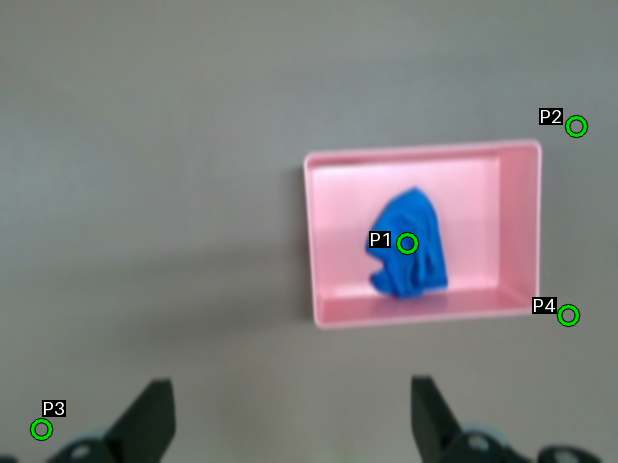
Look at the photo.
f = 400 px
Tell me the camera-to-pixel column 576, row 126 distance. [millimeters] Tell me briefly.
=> 623 millimetres.
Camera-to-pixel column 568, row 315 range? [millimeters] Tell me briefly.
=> Somewhere near 665 millimetres.
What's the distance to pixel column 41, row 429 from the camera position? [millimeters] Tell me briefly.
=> The depth is 692 millimetres.
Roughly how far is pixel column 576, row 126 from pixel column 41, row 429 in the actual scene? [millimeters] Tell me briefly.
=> They're about 1021 millimetres apart.
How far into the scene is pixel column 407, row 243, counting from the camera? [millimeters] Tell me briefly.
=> Looks like 617 millimetres.
